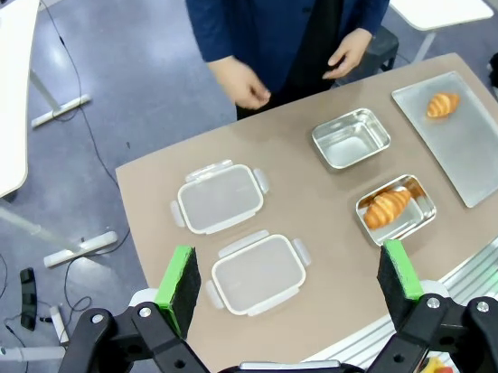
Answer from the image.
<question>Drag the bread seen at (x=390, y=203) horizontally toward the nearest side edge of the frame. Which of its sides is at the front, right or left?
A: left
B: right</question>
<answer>B: right</answer>
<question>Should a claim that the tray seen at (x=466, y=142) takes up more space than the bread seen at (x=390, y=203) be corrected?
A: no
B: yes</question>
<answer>A: no</answer>
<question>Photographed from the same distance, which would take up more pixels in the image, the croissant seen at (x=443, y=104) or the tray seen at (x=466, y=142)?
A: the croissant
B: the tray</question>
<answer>B: the tray</answer>
